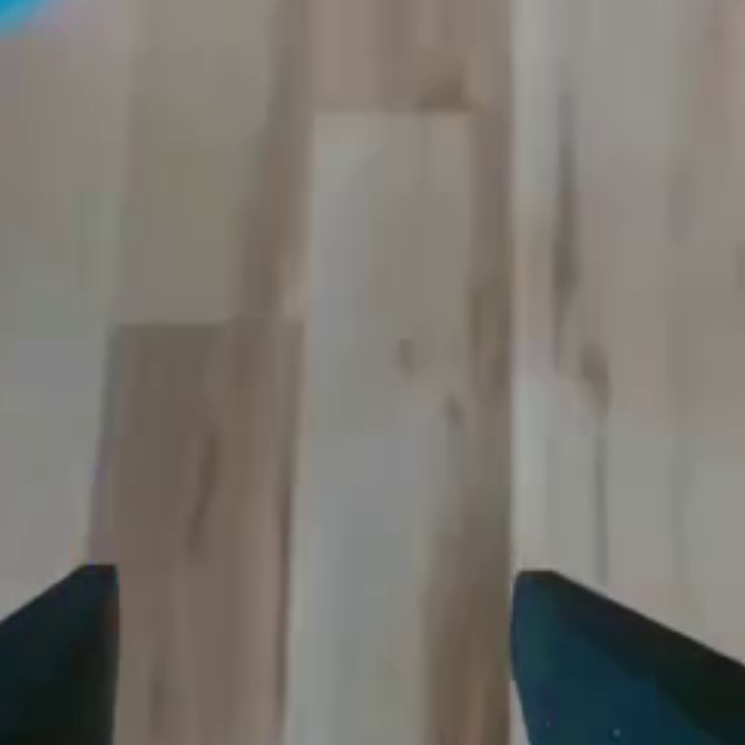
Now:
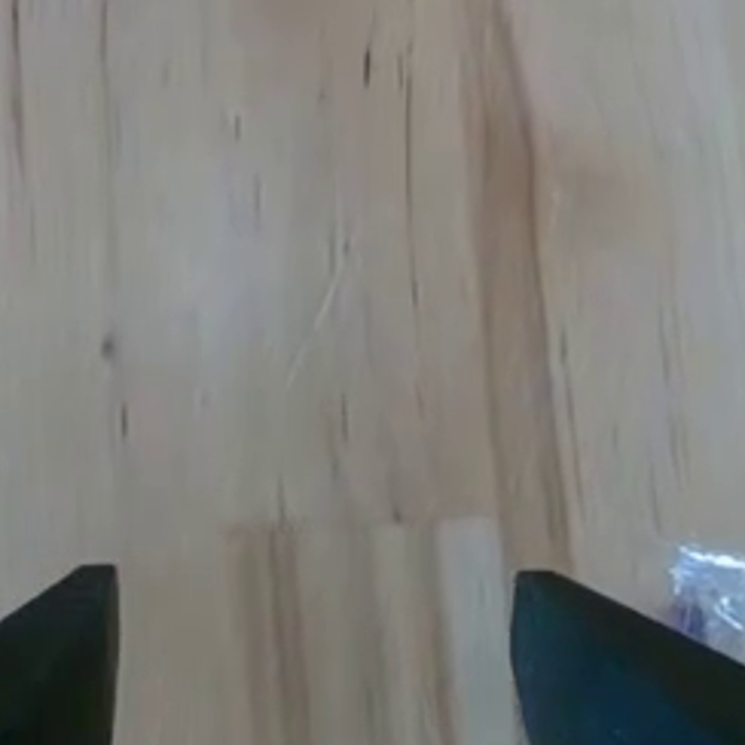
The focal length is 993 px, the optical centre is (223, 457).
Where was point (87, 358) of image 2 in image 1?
out of view
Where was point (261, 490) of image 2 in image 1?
out of view
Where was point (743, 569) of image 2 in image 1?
out of view
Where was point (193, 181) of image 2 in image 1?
out of view
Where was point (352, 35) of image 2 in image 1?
out of view
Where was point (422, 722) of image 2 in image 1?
out of view
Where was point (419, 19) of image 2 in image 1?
out of view
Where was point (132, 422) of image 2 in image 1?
out of view
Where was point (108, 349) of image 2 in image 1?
out of view
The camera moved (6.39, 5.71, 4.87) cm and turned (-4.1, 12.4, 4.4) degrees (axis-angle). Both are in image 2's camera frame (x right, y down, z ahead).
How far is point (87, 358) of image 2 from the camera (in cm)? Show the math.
In image 1: out of view, so can't triangulate
Estimated depth ~ 15.0 cm
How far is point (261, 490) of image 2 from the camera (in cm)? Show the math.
In image 1: out of view, so can't triangulate
Estimated depth ~ 14.7 cm
